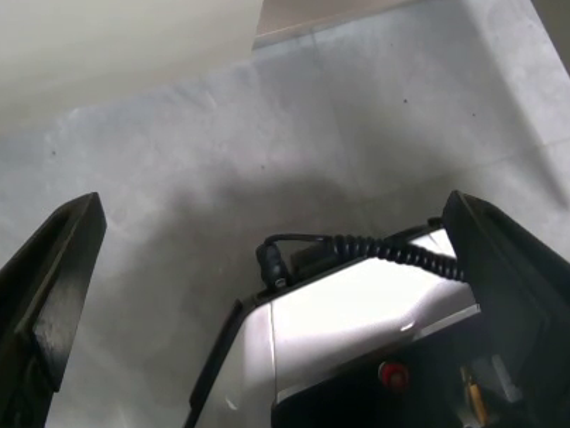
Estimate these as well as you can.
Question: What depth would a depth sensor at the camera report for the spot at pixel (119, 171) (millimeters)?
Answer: 634 mm.

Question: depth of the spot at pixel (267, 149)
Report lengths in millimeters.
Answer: 677 mm.

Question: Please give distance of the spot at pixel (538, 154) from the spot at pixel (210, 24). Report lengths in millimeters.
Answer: 576 mm.

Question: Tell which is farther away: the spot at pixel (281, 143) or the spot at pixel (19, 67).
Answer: The spot at pixel (281, 143).

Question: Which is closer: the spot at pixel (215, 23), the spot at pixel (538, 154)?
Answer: The spot at pixel (215, 23).

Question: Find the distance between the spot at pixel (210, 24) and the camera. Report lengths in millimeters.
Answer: 424 mm.

